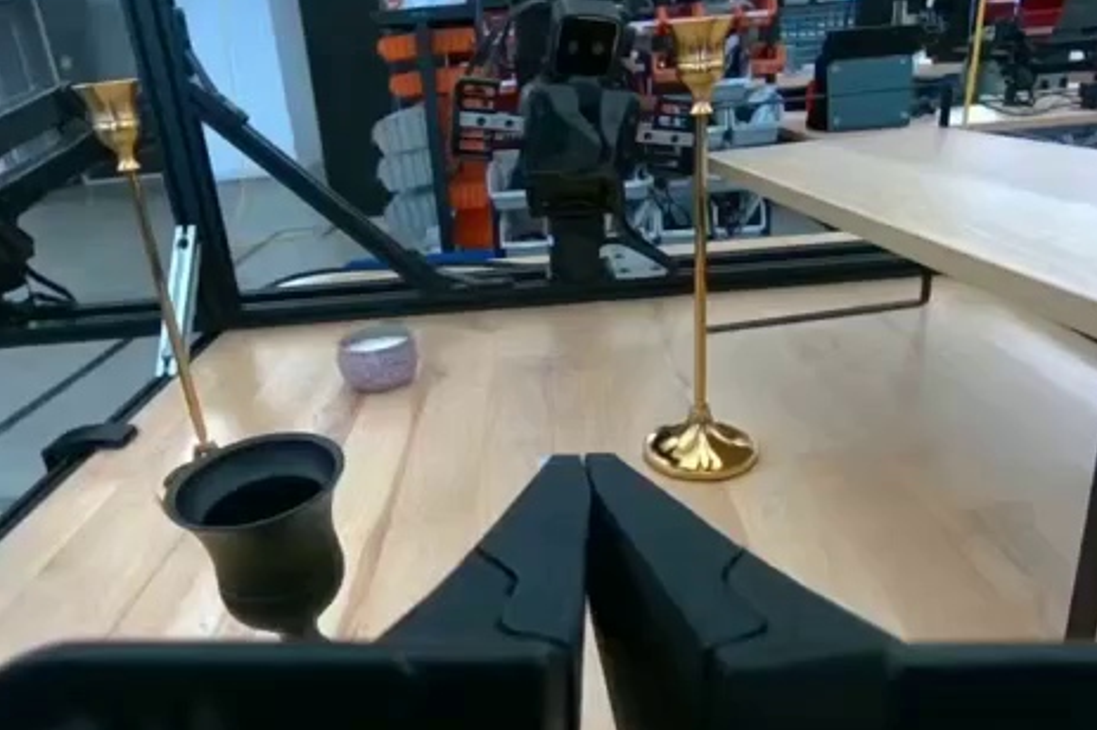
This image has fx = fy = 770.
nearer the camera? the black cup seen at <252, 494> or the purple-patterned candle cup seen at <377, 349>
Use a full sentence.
Of the two, the black cup seen at <252, 494> and the purple-patterned candle cup seen at <377, 349>, the one nearest the camera is the black cup.
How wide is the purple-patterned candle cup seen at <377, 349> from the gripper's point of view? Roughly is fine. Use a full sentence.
Width-wise, the purple-patterned candle cup seen at <377, 349> comes in at 6 centimetres.
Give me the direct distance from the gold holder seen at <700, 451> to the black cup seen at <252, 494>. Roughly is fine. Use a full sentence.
The actual distance between the gold holder seen at <700, 451> and the black cup seen at <252, 494> is close to 34 centimetres.
